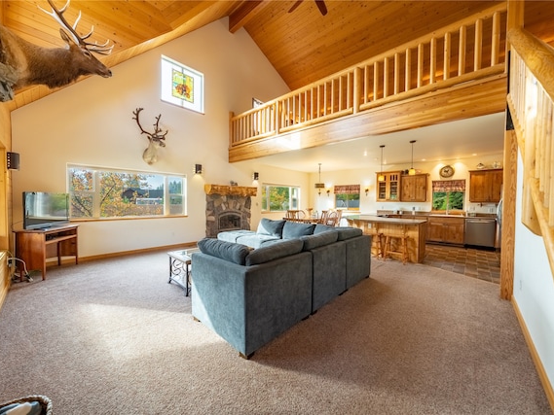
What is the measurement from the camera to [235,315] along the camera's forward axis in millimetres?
1908

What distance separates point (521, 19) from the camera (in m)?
2.68

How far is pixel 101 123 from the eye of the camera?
464cm

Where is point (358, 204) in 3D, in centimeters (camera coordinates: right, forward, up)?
(288, 848, 11)

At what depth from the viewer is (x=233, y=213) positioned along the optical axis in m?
6.99

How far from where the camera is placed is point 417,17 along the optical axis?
5.40 m

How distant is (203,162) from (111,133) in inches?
80.3

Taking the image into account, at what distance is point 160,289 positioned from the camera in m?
3.22

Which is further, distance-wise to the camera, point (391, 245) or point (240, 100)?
point (240, 100)

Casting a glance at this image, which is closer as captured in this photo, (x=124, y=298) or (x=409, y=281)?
(x=124, y=298)

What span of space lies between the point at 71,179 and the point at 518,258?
679 centimetres

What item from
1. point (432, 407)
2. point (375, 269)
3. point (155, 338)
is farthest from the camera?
point (375, 269)

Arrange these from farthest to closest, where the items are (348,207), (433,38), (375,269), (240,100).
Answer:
(348,207) → (240,100) → (375,269) → (433,38)

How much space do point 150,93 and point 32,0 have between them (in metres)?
2.75

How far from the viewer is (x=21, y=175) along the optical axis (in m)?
3.92

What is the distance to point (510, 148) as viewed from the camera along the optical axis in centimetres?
288

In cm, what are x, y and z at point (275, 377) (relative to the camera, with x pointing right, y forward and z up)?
(-1, 167, -118)

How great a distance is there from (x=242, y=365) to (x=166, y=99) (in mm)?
5836

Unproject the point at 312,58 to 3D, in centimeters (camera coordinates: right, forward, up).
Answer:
(107, 734, 455)

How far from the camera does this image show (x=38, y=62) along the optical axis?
2403mm

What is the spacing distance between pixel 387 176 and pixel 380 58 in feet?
14.4

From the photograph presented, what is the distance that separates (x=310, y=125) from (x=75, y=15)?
12.1ft

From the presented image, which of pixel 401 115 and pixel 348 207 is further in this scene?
pixel 348 207
